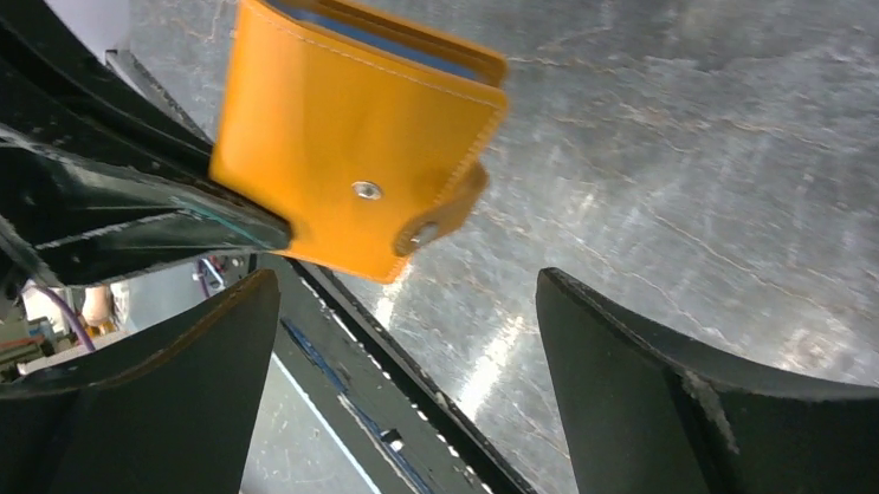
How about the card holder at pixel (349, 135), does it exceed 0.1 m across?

No

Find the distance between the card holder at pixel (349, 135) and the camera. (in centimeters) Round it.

15 cm.

